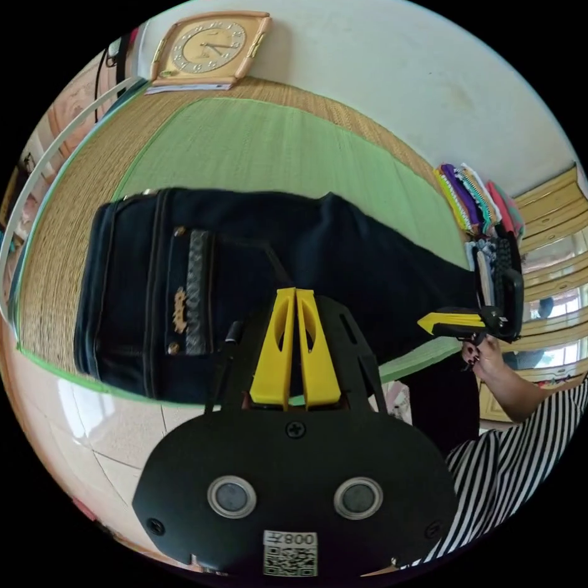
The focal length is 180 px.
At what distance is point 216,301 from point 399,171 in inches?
30.43

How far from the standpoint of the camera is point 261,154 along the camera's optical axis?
1.061 feet

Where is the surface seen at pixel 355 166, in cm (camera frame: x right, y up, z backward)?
(18.0, 37.7, -42.0)

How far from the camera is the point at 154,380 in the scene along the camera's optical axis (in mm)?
163

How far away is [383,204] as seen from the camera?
424mm

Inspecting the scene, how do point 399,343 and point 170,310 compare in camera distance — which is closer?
point 170,310

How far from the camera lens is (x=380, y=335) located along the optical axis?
0.981ft

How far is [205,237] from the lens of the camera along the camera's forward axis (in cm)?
21.4

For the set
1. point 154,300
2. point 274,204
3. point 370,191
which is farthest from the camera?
point 370,191

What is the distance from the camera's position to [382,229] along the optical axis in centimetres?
36.1

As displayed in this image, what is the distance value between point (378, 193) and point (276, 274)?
0.41 metres

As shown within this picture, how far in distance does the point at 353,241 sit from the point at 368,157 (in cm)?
41.0

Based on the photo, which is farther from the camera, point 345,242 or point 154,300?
point 345,242

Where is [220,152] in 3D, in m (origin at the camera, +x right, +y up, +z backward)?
(-0.160, 0.308, -0.291)

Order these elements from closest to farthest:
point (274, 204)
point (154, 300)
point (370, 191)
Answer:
point (154, 300) → point (274, 204) → point (370, 191)

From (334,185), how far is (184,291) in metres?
0.39

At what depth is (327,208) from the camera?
30.5cm

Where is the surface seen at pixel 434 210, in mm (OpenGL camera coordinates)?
(609, 367, -569)

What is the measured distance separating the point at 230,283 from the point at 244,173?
243 millimetres

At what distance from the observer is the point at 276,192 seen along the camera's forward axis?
0.877 ft

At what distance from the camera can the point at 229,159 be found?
29.5 cm

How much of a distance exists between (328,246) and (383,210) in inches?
10.70

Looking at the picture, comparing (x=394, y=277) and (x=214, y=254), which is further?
(x=394, y=277)
